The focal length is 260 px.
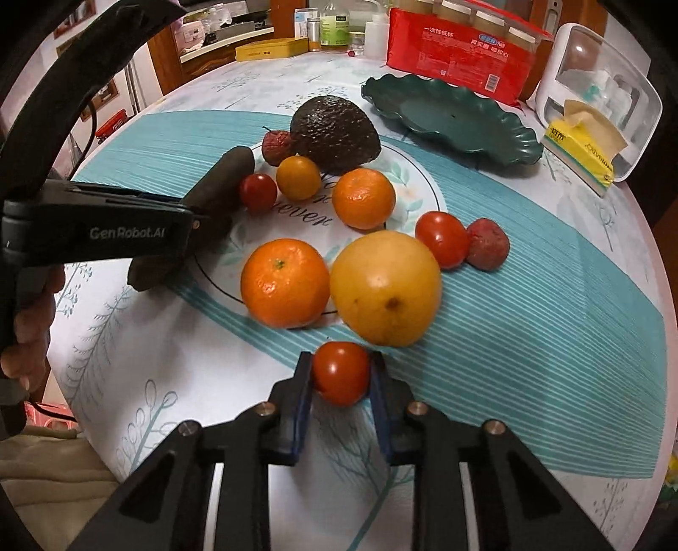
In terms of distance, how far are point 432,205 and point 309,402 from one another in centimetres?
16.2

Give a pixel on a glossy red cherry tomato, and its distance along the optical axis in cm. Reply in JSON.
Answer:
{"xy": [341, 378], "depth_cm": 10.5}

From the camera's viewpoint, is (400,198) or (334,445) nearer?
(334,445)

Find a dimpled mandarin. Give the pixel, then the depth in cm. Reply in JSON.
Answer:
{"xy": [364, 198], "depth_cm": 14.3}

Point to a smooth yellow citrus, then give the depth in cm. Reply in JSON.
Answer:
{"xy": [385, 288], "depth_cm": 9.9}

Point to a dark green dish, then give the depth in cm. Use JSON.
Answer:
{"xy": [499, 140], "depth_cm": 23.6}

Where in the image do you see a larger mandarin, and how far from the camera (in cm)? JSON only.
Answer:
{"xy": [285, 283], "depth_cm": 11.2}

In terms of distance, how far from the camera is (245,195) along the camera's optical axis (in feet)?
0.519

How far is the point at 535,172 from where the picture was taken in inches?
8.80

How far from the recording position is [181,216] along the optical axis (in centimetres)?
8.8

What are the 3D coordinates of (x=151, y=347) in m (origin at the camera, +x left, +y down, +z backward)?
(0.118, 0.035, -0.129)

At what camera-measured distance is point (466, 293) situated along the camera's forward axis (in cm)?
14.8

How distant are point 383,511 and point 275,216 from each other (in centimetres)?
19.3

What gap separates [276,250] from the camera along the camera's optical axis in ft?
0.392

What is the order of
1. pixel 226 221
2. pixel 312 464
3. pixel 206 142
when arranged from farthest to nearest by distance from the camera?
pixel 206 142, pixel 226 221, pixel 312 464

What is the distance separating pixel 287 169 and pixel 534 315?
0.649 feet

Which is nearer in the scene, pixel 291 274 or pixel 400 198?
pixel 291 274

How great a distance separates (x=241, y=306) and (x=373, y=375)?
8.6 cm

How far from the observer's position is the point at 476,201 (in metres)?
0.187

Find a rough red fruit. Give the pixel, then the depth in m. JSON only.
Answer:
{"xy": [487, 250], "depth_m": 0.137}

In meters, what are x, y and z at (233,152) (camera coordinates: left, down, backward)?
(0.085, -0.111, -0.172)

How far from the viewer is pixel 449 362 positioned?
0.130 meters

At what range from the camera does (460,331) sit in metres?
0.137
